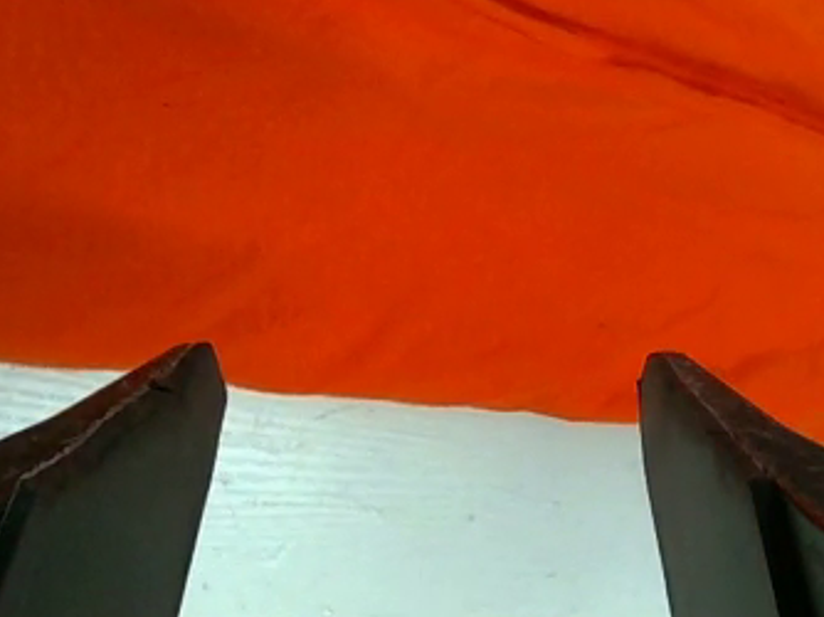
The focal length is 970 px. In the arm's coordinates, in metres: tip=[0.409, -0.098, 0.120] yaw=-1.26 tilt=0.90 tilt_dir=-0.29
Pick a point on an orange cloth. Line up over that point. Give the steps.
Orange cloth: at (398, 30)
Going straight down, the gripper lands at: (207, 276)
Gap right in the picture ≈ 0.049 m
Gap up in the picture ≈ 0.057 m
Picture right, in the arm's axes = (cos(yaw), sin(yaw)) = (cos(-1.26), sin(-1.26)) = (0.306, -0.952)
Picture up, in the arm's axes = (-sin(yaw), cos(yaw)) = (0.952, 0.306)
Move = gap right * picture right + gap up * picture up = 0.049 * (0.306, -0.952) + 0.057 * (0.952, 0.306) = (0.069, -0.029) m
Target = tip + move = (0.409, -0.098) + (0.069, -0.029) = (0.478, -0.127) m
Length of the move = sqrt(0.069^2 + (-0.029)^2) = 0.075 m
Lined up to begin with (within 0.02 m)? 0.075 >= 0.02, so no
